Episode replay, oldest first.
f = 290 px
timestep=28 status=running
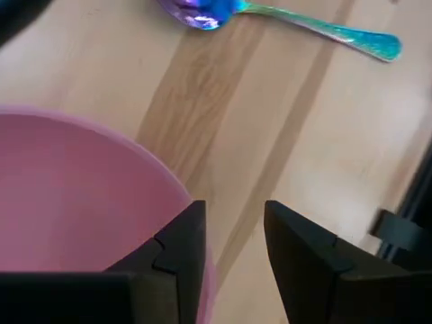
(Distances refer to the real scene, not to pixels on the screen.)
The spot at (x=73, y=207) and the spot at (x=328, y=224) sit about 19 centimeters from each other.
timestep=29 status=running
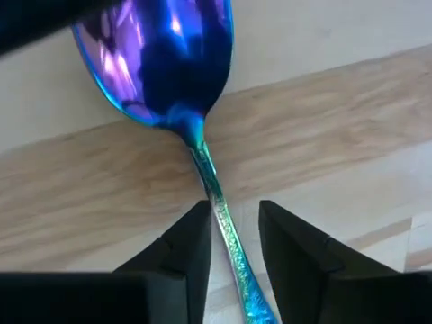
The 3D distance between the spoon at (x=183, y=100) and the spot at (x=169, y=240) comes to 4 centimeters.
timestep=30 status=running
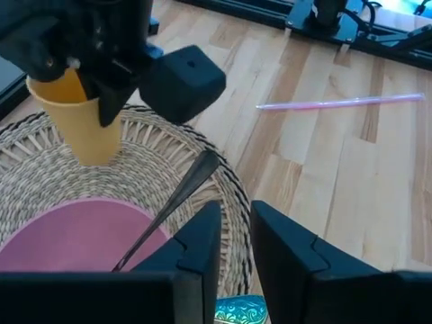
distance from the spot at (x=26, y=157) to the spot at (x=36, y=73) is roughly 23 centimeters
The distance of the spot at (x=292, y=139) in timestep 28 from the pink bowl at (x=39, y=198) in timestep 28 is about 17 centimeters.
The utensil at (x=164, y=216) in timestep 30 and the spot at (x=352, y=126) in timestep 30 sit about 33 centimeters from each other.
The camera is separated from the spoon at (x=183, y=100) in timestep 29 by 9 centimeters.
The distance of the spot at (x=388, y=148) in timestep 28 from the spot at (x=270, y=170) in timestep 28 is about 11 centimeters.
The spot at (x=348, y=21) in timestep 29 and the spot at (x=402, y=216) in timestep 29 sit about 11 centimeters from each other.
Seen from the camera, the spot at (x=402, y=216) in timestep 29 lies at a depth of 16 centimeters.
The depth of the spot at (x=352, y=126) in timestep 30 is 43 centimeters.
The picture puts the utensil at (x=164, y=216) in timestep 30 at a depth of 24 centimeters.
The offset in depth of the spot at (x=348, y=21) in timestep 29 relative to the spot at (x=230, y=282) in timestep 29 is -3 centimeters.
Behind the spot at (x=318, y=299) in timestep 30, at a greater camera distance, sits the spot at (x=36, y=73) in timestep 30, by 12 centimeters.
